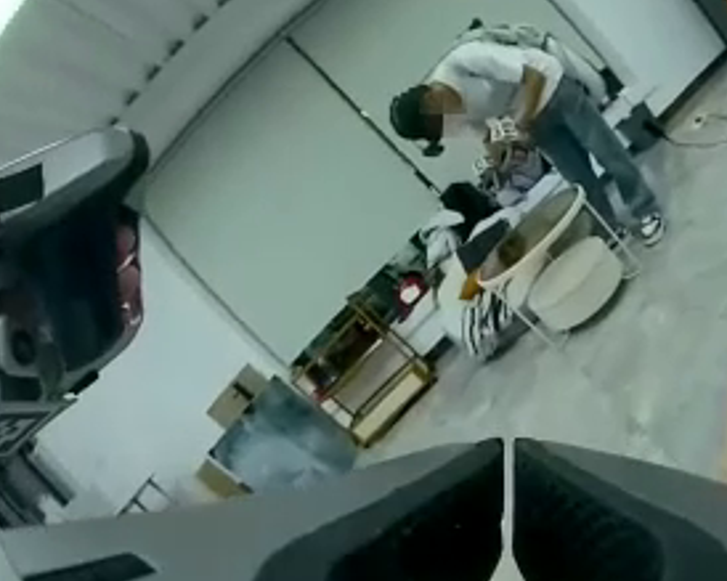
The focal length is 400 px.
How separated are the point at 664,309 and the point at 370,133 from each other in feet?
7.774

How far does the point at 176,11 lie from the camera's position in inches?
92.08

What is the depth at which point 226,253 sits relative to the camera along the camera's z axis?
124.87 inches

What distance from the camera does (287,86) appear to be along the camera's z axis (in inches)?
114.00

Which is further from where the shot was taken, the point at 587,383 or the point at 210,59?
the point at 210,59

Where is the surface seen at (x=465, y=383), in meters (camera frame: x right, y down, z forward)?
(0.540, 0.523, 2.169)

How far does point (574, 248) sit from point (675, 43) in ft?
7.567

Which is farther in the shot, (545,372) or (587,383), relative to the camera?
(545,372)

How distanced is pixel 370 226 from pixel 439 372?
1.159 meters

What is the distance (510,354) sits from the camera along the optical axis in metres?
1.934

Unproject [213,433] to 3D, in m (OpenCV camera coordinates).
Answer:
(-1.229, 1.126, 3.312)

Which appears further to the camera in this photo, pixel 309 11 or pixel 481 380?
pixel 309 11

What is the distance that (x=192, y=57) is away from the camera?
107.44 inches

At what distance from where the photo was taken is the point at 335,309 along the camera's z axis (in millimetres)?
3132

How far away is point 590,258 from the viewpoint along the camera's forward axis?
142.0 cm

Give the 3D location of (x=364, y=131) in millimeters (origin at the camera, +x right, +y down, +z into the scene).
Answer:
(-33, -1151, 2875)

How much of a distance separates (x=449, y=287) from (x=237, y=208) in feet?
5.563

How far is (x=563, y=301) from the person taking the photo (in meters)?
1.419

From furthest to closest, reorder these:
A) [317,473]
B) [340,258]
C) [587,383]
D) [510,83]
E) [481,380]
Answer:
[340,258]
[317,473]
[481,380]
[510,83]
[587,383]

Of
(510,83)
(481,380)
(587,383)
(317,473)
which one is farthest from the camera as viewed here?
(317,473)

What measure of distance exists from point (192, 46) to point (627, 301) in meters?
3.226

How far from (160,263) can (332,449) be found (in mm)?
1816

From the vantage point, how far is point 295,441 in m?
2.642
